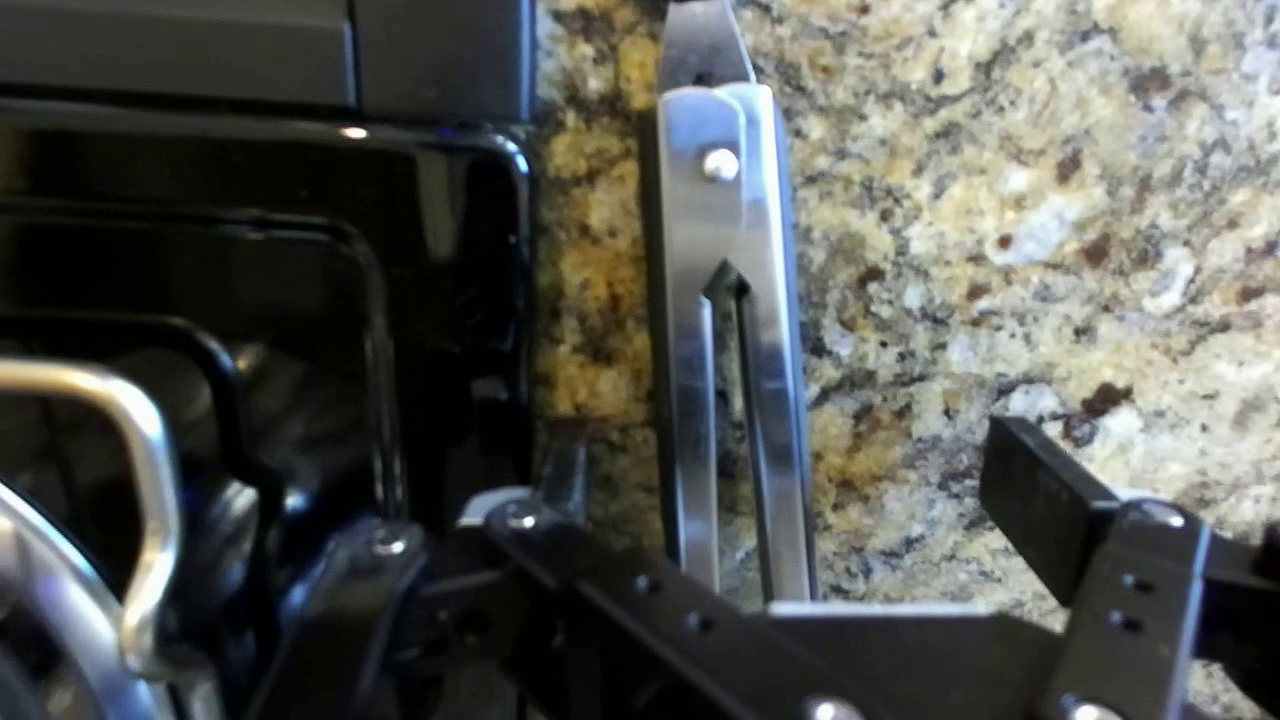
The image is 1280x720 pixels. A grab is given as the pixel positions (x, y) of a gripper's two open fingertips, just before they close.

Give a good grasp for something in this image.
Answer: [[597, 341], [842, 319]]

